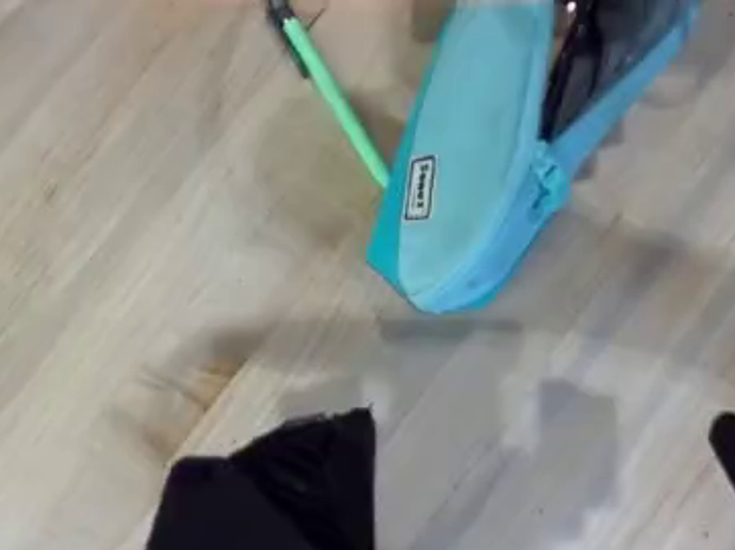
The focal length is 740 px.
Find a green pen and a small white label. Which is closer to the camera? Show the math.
Green pen: at (338, 108), depth ≈ 42.2 cm
Small white label: at (420, 184), depth ≈ 38.2 cm
Compare the depths: 38.2 < 42.2
Closer: small white label
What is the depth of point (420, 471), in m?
0.424
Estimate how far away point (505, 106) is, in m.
0.341
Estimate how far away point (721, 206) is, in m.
0.437
